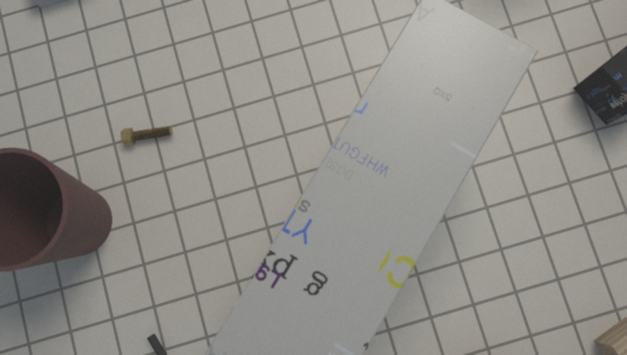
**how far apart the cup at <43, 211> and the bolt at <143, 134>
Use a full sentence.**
The Euclidean distance from the cup at <43, 211> to the bolt at <143, 134> measures 9.4cm.

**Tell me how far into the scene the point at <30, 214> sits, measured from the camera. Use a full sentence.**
Relative to the camera, the point at <30, 214> sits at a depth of 43.0cm.

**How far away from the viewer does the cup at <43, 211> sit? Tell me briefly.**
The camera depth at the cup at <43, 211> is 44.3cm.

